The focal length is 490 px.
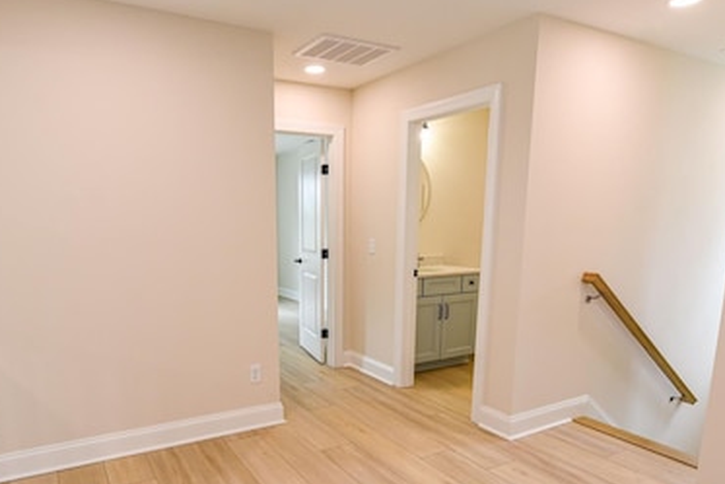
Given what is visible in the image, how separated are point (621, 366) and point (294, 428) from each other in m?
2.40

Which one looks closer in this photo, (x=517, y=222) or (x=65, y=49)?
(x=65, y=49)

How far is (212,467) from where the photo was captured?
99.9 inches

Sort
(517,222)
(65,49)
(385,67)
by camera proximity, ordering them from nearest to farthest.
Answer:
(65,49) → (517,222) → (385,67)

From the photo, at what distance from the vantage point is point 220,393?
117 inches

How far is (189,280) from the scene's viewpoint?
285 centimetres

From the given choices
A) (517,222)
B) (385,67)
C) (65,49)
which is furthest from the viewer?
(385,67)

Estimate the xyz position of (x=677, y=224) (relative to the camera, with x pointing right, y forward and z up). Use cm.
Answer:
(228, 393, 9)

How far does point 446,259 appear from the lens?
5.06 metres

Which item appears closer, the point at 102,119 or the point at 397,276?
the point at 102,119

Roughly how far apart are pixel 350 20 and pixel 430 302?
2.33 m

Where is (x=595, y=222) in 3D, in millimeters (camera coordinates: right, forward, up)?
(1472, 3389, 93)

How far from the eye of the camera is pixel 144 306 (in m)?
2.70

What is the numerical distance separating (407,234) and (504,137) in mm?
1076

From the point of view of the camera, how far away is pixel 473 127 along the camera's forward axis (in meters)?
5.08

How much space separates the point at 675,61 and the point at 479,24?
5.06 feet

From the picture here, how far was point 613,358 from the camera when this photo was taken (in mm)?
3618

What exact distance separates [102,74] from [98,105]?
6.4 inches

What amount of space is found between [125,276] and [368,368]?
7.84 ft

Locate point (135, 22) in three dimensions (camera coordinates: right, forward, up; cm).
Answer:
(-123, 270, 115)

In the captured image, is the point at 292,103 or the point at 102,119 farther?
the point at 292,103

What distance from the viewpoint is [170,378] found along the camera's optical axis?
9.14 ft

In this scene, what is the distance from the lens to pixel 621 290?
360 cm
